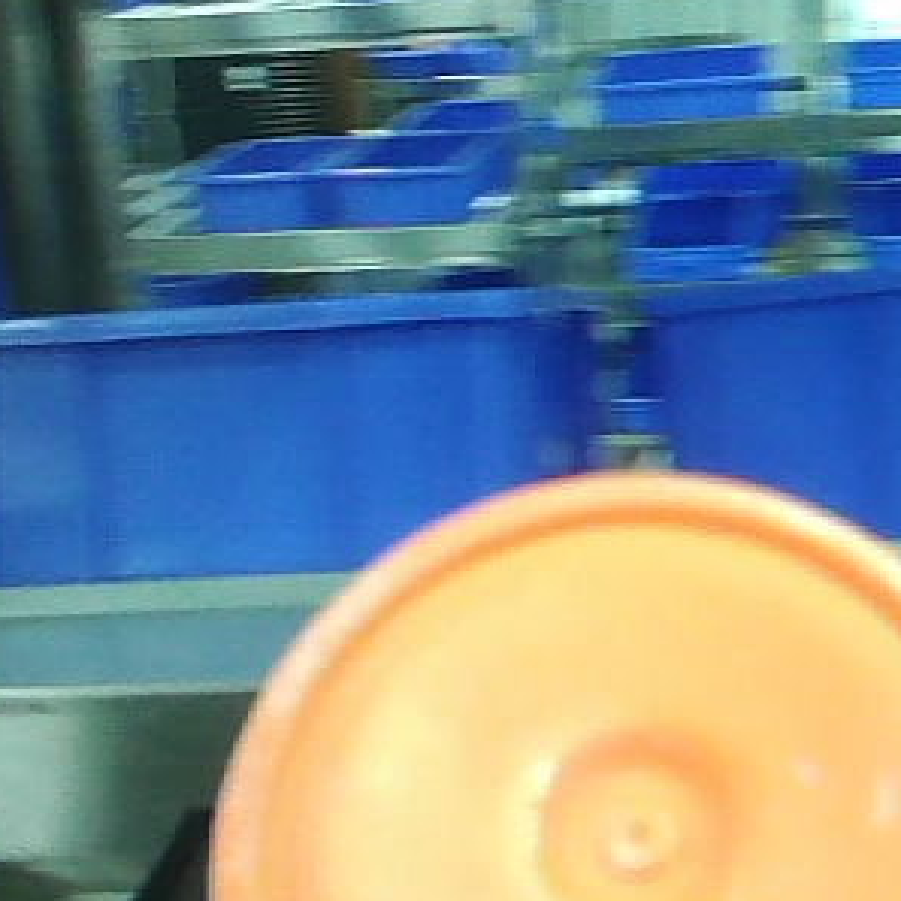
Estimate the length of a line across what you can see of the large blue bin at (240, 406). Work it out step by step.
Physical size ~ 14.8 cm
Edges: (234, 305), (252, 574)
Apparent size = sqrt((252 - 234)**2 + (574 - 305)**2) = 270 px
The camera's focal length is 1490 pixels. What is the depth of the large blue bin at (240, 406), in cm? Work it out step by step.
Distance from the camera = focal length * physical size / apparent size = 1490 * 14.8 / 270 = 81.7 cm
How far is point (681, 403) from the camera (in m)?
0.89
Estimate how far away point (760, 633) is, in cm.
9.8
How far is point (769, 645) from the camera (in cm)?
9.8
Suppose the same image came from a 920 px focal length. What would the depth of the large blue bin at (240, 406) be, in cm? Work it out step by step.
Distance from the camera = focal length * physical size / apparent size = 920 * 14.8 / 270 = 50.4 cm
